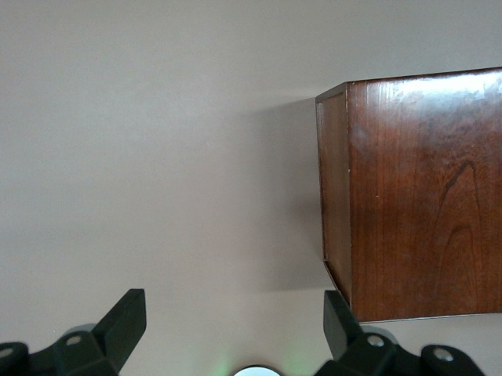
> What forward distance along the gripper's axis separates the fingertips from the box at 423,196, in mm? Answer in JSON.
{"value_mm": 247}
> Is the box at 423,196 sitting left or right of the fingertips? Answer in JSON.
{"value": "right"}
